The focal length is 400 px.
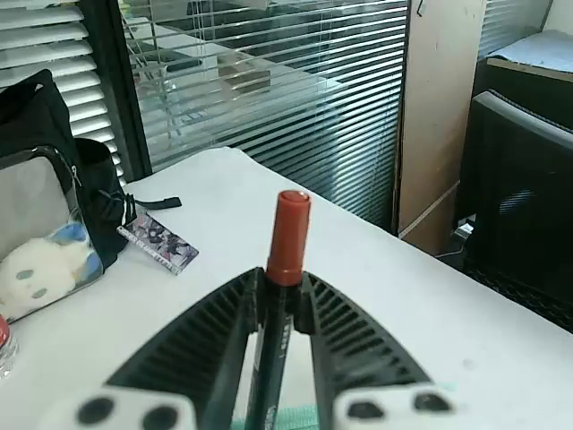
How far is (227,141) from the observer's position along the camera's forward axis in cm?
85.0

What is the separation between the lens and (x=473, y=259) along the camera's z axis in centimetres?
70.6

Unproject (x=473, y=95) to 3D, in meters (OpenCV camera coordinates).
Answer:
(0.597, -0.401, 1.356)

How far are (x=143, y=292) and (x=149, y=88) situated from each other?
0.370m

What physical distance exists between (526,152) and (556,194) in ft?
0.217

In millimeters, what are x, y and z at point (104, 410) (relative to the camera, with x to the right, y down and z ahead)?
(-35, 35, 74)

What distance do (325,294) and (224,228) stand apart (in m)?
0.492

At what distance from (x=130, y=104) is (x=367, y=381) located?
0.662 metres

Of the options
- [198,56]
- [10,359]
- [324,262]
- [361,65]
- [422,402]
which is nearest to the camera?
[422,402]

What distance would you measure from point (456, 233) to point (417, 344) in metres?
0.397

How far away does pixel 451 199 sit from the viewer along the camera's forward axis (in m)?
1.530

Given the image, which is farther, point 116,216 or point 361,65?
point 361,65

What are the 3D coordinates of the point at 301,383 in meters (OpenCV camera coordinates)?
(0.006, 0.168, 0.403)

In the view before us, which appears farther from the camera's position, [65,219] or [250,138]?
[250,138]

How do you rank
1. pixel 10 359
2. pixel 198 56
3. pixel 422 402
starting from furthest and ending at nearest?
pixel 198 56 → pixel 10 359 → pixel 422 402

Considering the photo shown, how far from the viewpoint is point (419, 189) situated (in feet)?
4.240

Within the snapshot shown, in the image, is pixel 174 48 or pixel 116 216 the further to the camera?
pixel 174 48

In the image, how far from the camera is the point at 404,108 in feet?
3.478

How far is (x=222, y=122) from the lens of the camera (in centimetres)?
82.2

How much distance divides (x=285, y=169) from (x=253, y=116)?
17.8 cm

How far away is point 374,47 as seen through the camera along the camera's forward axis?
1044mm

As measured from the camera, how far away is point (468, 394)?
0.395 m

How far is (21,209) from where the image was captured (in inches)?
16.30
